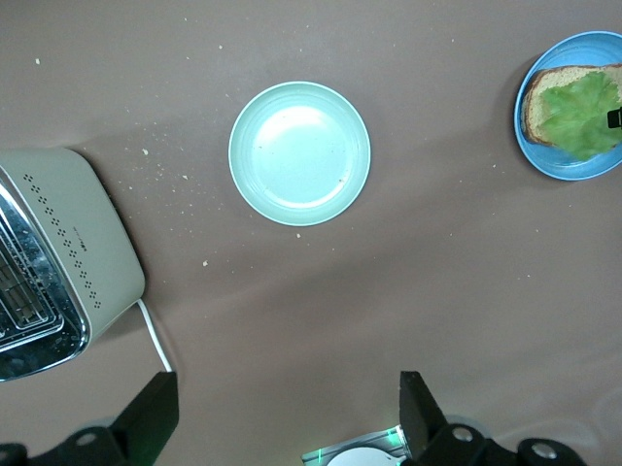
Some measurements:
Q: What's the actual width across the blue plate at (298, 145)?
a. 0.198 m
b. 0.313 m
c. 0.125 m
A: a
